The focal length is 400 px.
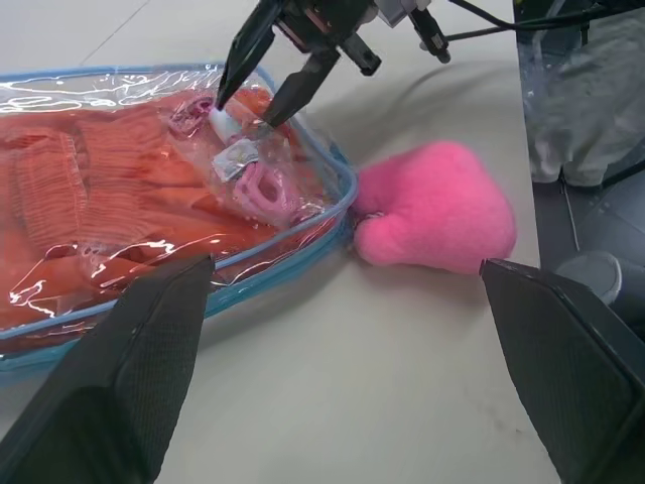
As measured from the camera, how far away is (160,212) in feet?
0.67

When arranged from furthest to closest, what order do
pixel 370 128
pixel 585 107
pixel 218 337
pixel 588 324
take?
pixel 585 107
pixel 370 128
pixel 218 337
pixel 588 324

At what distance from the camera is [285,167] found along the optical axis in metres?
0.24

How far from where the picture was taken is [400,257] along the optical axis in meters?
0.23

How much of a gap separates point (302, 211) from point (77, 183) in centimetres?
11.9

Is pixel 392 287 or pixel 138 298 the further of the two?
pixel 392 287

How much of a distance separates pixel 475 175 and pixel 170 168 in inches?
6.98

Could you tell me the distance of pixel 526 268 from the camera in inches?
3.57

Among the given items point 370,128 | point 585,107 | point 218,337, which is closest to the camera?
point 218,337

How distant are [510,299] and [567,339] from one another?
0.02 meters

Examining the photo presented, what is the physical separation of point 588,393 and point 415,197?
0.592ft

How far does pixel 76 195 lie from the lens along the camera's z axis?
0.648ft

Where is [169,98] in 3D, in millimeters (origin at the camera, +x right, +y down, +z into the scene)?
(-99, -95, 258)

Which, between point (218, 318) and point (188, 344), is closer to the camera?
point (188, 344)

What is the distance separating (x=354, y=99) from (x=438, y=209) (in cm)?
16.4

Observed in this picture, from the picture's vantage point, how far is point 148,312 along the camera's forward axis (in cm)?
6.6

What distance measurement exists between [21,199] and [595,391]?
0.770 feet

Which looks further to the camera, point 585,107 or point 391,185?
point 585,107

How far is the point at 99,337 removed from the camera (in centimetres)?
6.2

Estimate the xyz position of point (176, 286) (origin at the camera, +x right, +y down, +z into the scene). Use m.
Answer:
(-0.028, 0.009, 0.077)

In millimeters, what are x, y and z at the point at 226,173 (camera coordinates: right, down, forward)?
(-53, -38, 221)

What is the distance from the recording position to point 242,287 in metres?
0.20

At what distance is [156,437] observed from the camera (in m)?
0.07
